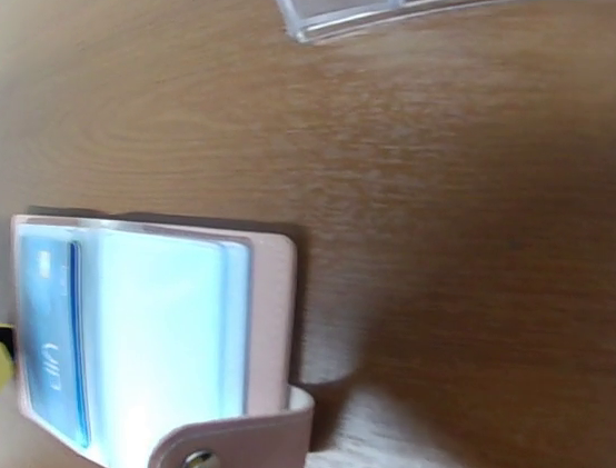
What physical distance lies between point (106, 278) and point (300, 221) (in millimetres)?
81

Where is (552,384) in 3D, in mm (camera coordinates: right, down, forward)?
(58, 34, 95)

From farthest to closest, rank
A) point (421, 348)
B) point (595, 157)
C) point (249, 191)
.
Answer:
point (249, 191)
point (421, 348)
point (595, 157)

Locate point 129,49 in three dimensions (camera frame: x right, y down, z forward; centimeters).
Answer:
(-7.0, -7.3, 16.4)

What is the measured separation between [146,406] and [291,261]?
0.079 metres

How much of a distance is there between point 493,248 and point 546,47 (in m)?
0.051

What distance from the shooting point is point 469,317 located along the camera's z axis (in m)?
0.105

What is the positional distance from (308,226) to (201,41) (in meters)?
0.075

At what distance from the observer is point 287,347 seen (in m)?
0.128

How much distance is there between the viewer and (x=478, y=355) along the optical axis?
0.341 ft

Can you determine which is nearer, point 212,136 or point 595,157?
point 595,157

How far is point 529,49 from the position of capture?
0.097m

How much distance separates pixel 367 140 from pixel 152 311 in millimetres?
89

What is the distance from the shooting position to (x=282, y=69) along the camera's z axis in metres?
0.130

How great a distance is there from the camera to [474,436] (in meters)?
0.103

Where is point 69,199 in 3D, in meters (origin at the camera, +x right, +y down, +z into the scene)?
(-0.102, -0.016, 0.183)

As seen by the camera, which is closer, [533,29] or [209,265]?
[533,29]

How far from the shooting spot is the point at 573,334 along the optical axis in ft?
0.304

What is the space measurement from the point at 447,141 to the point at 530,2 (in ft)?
0.145

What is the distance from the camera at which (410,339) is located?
11.2 centimetres

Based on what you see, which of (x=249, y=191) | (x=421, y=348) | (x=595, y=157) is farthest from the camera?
(x=249, y=191)

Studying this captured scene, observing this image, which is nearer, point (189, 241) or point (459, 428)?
point (459, 428)

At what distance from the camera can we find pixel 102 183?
0.170m
